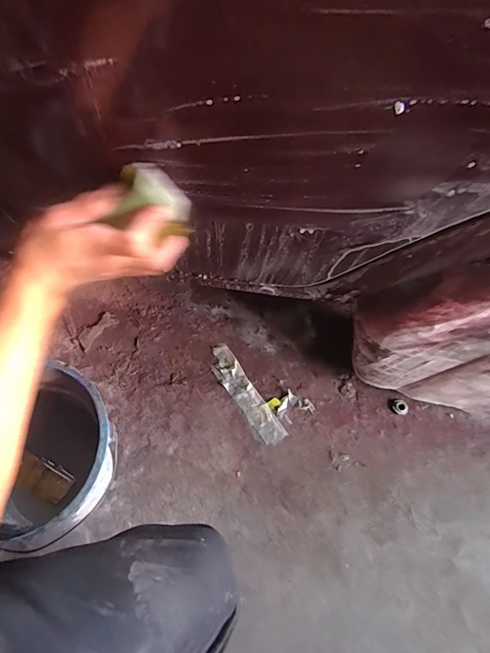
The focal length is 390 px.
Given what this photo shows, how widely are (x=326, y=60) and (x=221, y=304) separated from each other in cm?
69.6

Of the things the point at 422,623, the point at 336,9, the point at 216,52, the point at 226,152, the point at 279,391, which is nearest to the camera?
the point at 336,9

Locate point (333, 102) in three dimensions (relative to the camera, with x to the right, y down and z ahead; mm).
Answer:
(63, -161, 304)

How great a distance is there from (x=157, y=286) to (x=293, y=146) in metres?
0.672

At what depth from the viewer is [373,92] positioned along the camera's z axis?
29.4cm

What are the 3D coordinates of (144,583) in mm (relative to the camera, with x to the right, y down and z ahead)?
(-105, 269, 375)

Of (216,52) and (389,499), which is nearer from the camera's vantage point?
(216,52)

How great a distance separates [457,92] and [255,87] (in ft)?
0.446

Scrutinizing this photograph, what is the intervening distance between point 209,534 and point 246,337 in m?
0.528

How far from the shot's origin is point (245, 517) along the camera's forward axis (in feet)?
2.340

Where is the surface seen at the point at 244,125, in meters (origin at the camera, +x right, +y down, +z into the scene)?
(-0.003, -0.160, 0.328)

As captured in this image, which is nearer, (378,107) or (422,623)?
(378,107)

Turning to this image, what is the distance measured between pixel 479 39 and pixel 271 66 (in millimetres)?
123

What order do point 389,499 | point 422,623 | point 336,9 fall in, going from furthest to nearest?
point 389,499 > point 422,623 > point 336,9

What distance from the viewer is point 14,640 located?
312 mm

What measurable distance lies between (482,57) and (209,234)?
0.274 m

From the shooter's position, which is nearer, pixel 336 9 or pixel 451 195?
pixel 336 9

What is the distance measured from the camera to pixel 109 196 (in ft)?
1.255

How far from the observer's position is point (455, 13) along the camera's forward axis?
24.8cm

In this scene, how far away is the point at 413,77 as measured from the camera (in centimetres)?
28.3

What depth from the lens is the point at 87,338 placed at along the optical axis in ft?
2.815

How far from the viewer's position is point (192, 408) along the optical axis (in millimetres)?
819

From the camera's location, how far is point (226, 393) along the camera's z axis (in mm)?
849
